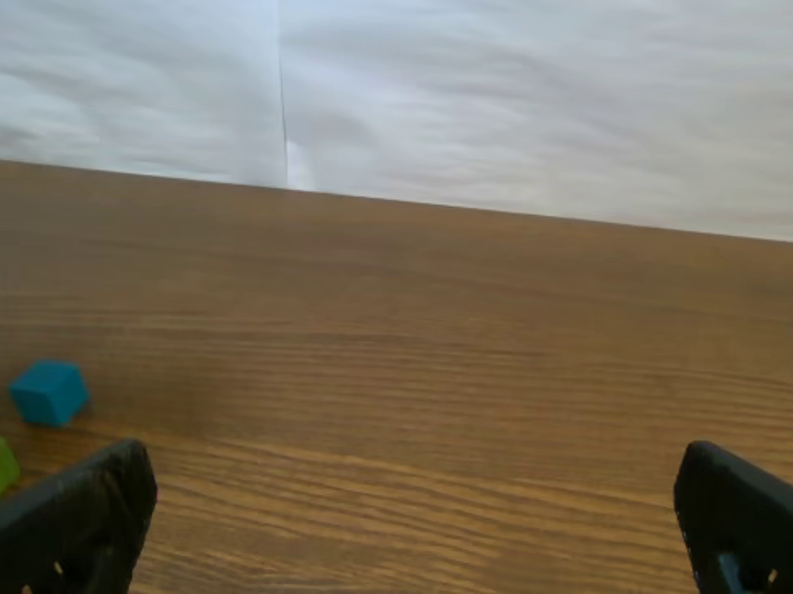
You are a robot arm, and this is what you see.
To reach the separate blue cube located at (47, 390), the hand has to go left.
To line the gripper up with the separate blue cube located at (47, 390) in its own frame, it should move 21.8 cm left and 12.0 cm down.
